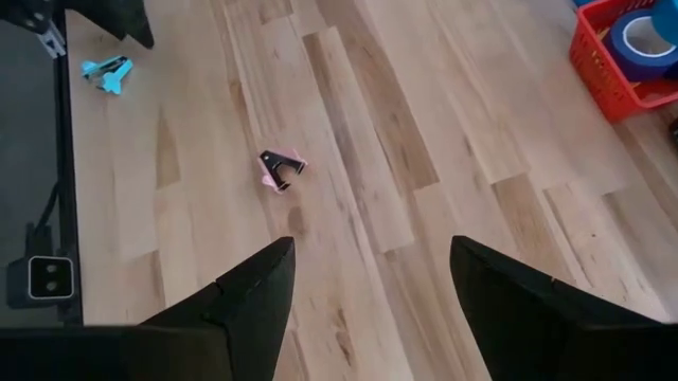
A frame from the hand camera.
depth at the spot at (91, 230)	39.1 centimeters
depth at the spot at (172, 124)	41.5 centimeters
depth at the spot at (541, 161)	33.9 centimeters
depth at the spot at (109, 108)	43.6 centimeters
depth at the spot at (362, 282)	33.2 centimeters
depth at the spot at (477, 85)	37.2 centimeters
